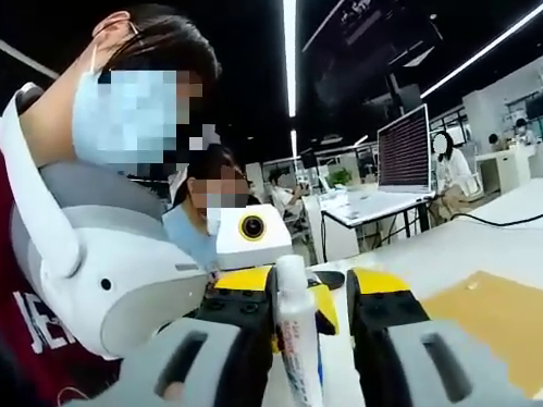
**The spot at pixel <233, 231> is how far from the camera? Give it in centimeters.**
21.0 centimeters

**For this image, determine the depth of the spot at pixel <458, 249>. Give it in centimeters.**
38.7 centimeters

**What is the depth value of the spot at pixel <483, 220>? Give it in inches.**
17.8 inches

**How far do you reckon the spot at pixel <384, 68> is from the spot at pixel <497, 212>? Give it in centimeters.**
60.0 centimeters

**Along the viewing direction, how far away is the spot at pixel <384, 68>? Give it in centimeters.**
55.3 centimeters

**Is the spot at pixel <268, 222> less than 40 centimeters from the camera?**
yes

